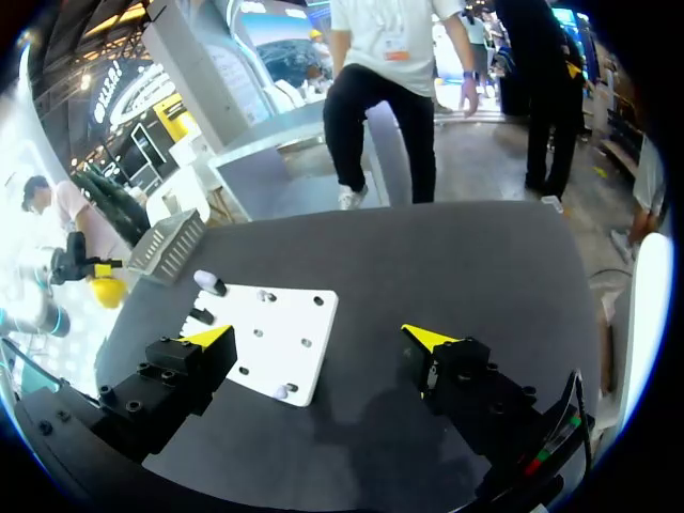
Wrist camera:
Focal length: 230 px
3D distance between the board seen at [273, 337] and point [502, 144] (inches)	90
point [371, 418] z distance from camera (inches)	7
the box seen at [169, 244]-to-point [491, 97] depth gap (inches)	59
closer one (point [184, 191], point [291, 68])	point [184, 191]
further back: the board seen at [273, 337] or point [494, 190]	point [494, 190]
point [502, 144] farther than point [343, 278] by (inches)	44
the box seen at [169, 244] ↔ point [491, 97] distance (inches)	148
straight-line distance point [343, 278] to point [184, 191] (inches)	65
